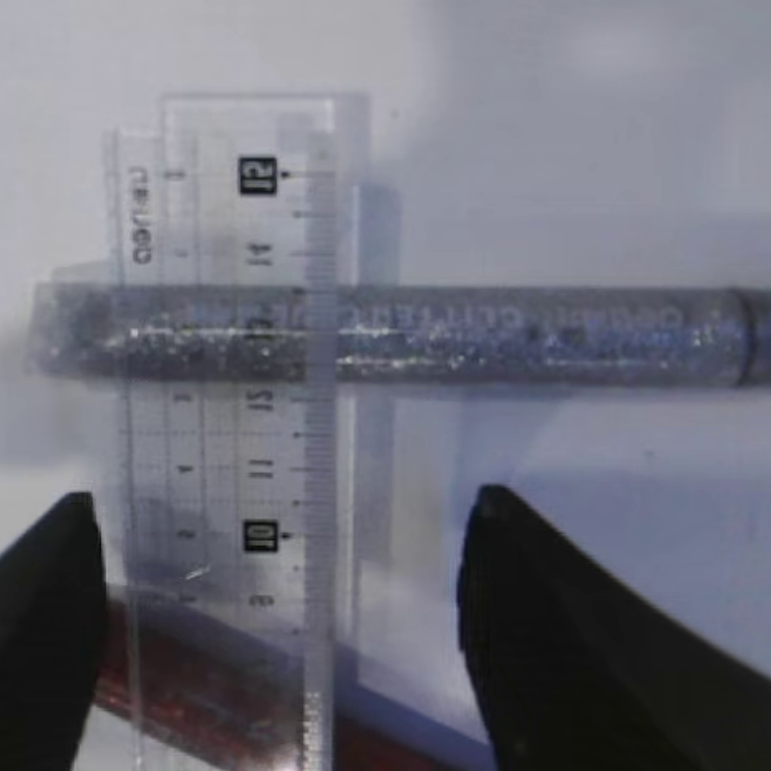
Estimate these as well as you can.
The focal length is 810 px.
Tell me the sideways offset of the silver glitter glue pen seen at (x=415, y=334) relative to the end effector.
Right: 0.019 metres

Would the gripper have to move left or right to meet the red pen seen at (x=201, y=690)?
Left

